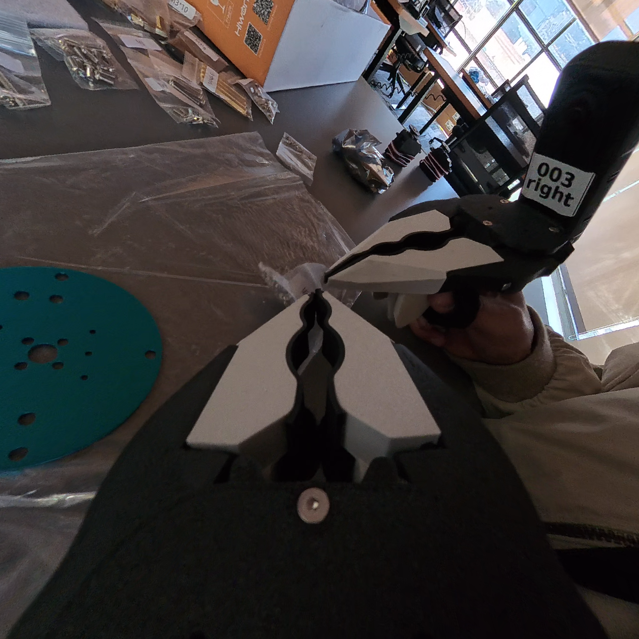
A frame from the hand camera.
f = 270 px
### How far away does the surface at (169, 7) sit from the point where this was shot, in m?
About 0.243 m from the camera.

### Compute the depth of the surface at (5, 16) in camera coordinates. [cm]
It's about 15.0 cm away.

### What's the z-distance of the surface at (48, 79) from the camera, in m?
Estimated at 0.156 m.

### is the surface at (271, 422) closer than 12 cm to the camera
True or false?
true

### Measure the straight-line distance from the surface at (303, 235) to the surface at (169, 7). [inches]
Roughly 9.6 in.

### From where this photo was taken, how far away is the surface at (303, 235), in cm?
It's roughly 22.6 cm from the lens.

